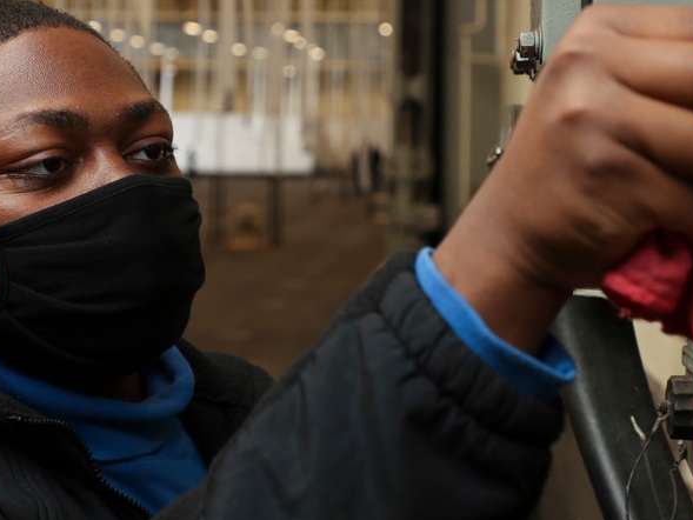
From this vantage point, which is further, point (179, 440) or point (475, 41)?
point (475, 41)

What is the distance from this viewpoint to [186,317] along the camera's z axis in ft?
4.06

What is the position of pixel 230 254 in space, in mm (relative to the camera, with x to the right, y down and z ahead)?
(-1258, -57, 11542)

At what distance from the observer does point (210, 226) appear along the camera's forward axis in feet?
47.4

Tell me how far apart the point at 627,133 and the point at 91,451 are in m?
0.80

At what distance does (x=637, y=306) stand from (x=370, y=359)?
0.47ft

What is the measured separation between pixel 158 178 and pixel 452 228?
650 millimetres

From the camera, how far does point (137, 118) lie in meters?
1.19

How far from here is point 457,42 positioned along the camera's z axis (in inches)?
263

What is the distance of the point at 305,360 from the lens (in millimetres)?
614

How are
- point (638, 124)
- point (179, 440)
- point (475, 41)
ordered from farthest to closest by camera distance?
1. point (475, 41)
2. point (179, 440)
3. point (638, 124)

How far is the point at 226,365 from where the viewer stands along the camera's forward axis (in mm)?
1514

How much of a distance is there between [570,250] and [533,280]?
0.03 meters

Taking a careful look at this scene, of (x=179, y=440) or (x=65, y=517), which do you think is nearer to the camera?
(x=65, y=517)

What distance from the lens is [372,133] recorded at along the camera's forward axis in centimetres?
2467

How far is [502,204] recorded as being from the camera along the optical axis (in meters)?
0.57

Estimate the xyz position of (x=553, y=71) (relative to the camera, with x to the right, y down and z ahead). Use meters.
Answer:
(0.10, -0.10, 0.55)

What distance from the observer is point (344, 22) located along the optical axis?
900 inches

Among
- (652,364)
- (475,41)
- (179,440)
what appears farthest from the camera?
(475,41)

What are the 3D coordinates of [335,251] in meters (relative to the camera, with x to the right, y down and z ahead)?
(-0.12, -0.10, 12.26)

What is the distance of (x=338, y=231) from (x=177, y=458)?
13.7 m

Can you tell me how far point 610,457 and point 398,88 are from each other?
5304mm
